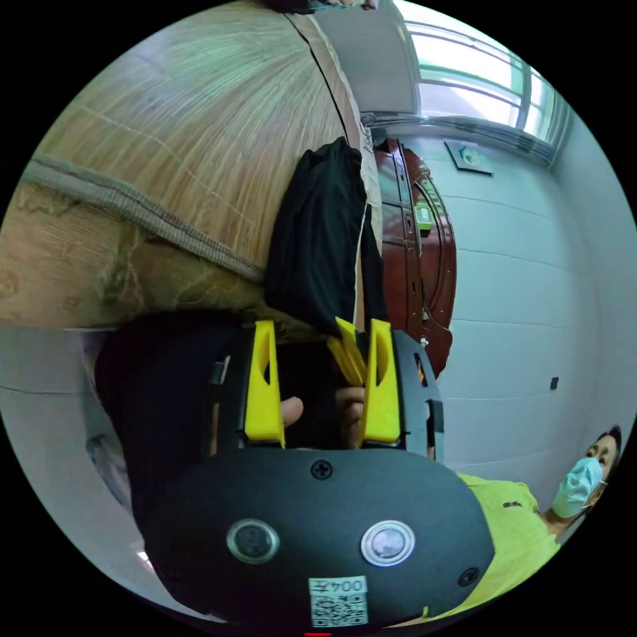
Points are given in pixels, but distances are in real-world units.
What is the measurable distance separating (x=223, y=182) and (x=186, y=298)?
99 millimetres

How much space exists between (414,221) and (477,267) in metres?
0.659

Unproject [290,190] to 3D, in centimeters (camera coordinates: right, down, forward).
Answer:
(-3.9, -16.8, 19.7)

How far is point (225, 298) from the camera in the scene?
0.507ft

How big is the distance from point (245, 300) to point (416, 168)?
2.266 m

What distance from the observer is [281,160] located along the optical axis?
0.602ft

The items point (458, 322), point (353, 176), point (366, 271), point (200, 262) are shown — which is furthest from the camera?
point (458, 322)

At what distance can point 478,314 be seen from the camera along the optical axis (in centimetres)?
117.2

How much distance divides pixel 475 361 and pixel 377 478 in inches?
64.33

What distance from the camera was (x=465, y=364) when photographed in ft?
3.860

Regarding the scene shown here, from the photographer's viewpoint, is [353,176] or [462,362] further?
[462,362]

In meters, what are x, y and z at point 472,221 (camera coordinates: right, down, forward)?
(1.386, -0.957, 1.225)

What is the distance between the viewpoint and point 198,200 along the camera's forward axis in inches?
3.82

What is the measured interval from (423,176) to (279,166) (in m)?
2.081

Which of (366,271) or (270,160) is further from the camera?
(366,271)

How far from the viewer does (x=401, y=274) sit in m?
1.215

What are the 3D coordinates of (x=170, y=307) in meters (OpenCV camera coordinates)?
(-0.122, -0.014, 0.122)

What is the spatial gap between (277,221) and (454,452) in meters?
1.886

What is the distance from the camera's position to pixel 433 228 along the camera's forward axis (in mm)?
1305

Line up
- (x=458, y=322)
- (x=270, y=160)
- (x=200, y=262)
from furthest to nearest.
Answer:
(x=458, y=322), (x=270, y=160), (x=200, y=262)

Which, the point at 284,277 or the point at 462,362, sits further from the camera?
the point at 462,362

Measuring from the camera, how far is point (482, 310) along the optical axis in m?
1.162

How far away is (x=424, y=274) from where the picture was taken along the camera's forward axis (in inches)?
50.47
